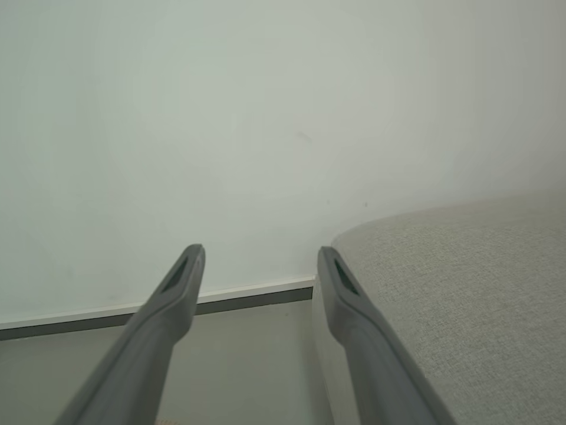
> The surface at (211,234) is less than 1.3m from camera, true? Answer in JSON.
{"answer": true}
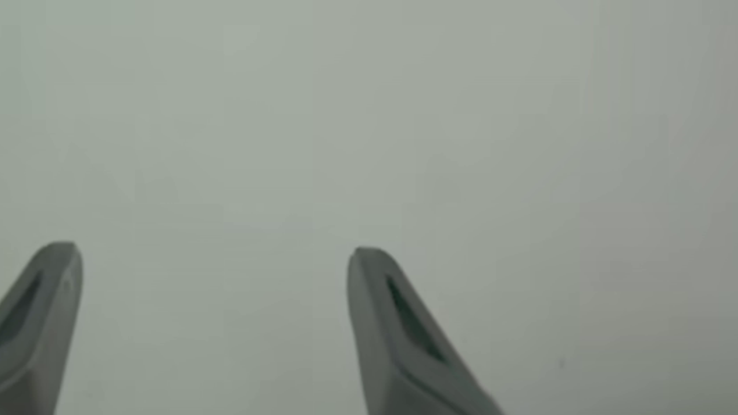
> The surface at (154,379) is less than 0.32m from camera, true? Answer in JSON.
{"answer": false}
